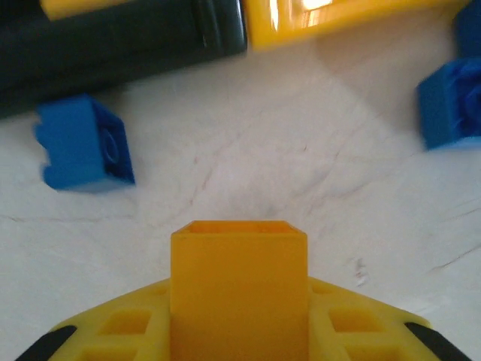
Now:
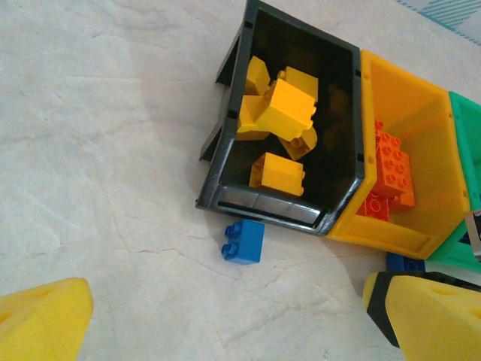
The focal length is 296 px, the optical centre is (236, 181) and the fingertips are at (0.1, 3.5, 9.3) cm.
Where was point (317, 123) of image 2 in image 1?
out of view
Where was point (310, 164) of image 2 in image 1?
out of view
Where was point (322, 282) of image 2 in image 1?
[307, 143]
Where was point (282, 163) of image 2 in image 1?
out of view
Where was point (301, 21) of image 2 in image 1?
out of view
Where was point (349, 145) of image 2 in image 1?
out of view
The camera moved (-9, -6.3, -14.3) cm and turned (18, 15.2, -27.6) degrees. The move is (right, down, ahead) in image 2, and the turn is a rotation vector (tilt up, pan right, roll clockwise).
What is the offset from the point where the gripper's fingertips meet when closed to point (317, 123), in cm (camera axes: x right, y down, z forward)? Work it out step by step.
Match in image 1: out of view, so can't triangulate
Depth by eye ≈ 30.5 cm
Right of the camera = (x − centre x) × depth / focal length = (317 − 236) × 30.5 / 296 = 8.3 cm
Down from the camera = (y − centre y) × depth / focal length = (123 − 181) × 30.5 / 296 = -6.0 cm
Offset = (right, down, depth) − fingertips = (8.3, -6.0, 30.5) − (0.1, 3.5, 9.3) = (8.2, -9.5, 21.2) cm
If I closed now, would that point be between the fingertips? no
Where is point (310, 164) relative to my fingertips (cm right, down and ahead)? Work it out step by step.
Match in image 1: out of view, so can't triangulate
Depth by eye ≈ 29.8 cm
Right of the camera = (x − centre x) × depth / focal length = (310 − 236) × 29.8 / 296 = 7.5 cm
Down from the camera = (y − centre y) × depth / focal length = (164 − 181) × 29.8 / 296 = -1.7 cm
Offset = (right, down, depth) − fingertips = (7.5, -1.7, 29.8) − (0.1, 3.5, 9.3) = (7.4, -5.2, 20.5) cm
If I closed now, would that point be between the fingertips? no
